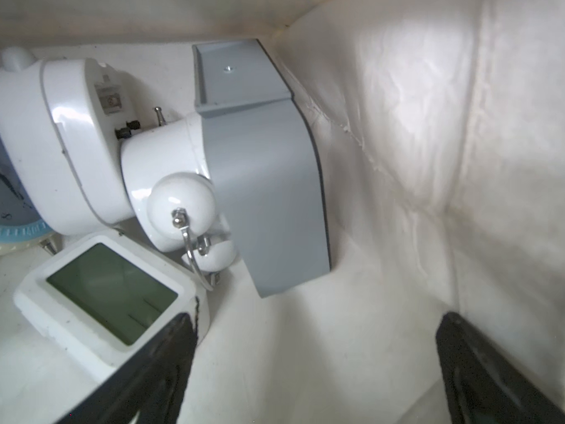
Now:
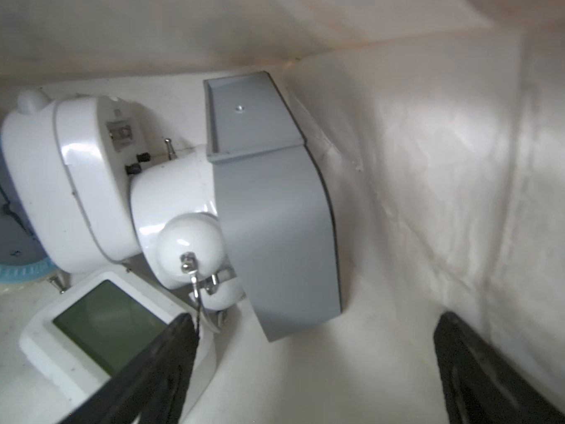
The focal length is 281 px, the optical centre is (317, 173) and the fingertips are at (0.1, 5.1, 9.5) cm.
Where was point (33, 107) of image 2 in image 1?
[19, 65]
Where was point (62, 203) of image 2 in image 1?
[53, 161]
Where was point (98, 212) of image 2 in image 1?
[89, 172]
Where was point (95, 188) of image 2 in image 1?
[86, 148]
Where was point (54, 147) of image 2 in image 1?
[42, 105]
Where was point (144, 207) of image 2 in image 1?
[135, 170]
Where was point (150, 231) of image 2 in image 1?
[142, 195]
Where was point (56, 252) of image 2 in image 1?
[48, 212]
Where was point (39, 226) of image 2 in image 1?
[30, 185]
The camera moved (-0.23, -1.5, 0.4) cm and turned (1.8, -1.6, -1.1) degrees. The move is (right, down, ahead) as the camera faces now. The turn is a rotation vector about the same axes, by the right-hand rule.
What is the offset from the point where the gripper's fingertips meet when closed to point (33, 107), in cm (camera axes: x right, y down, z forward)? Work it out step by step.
Same point in image 1: (19, 65)
Lens distortion: small, but non-square pixels can throw off triangulation
Estimated depth: about 12.2 cm
Right of the camera: about -12.4 cm
Down from the camera: about -2.7 cm
Offset = (right, down, depth) - fingertips = (-12.4, -2.7, 12.2) - (0.1, 5.1, 9.5) = (-12.5, -7.8, 2.7) cm
Between the fingers? no
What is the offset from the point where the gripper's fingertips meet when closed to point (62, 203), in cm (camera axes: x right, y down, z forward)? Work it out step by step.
Same point in image 1: (53, 161)
Lens distortion: small, but non-square pixels can throw off triangulation
Estimated depth: about 12.4 cm
Right of the camera = (x - centre x) * depth / focal length = (62 - 317) * 12.4 / 281 = -11.3 cm
Down from the camera = (y - centre y) * depth / focal length = (203 - 173) * 12.4 / 281 = 1.3 cm
Offset = (right, down, depth) - fingertips = (-11.3, 1.3, 12.4) - (0.1, 5.1, 9.5) = (-11.4, -3.8, 2.9) cm
Between the fingers? no
